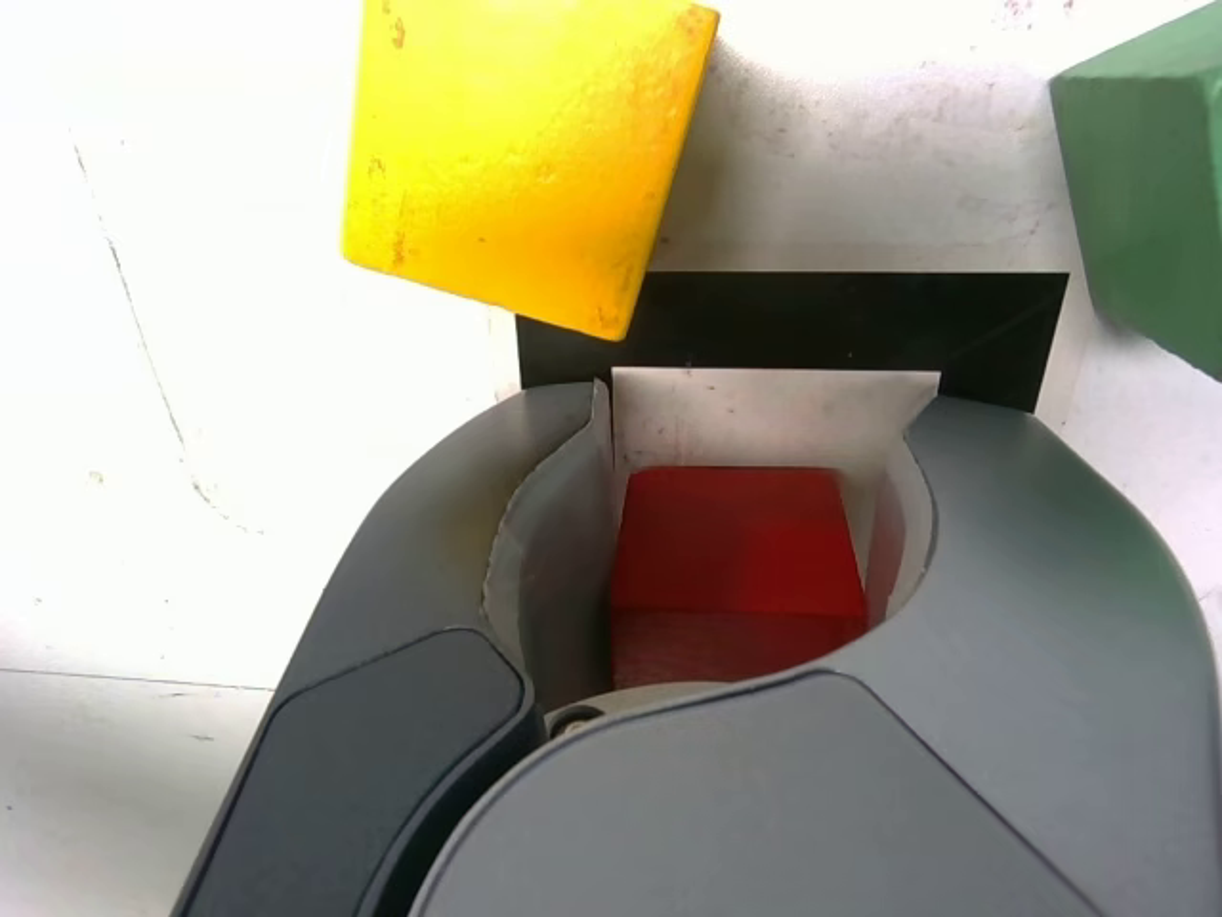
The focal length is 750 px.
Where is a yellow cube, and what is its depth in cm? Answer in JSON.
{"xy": [526, 146], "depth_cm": 9.0}
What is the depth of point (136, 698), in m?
0.205
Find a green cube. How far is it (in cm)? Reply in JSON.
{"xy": [1156, 182], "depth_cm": 9.5}
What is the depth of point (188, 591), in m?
0.184
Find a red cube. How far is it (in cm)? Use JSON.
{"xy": [739, 547], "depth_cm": 12.8}
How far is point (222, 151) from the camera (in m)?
0.134
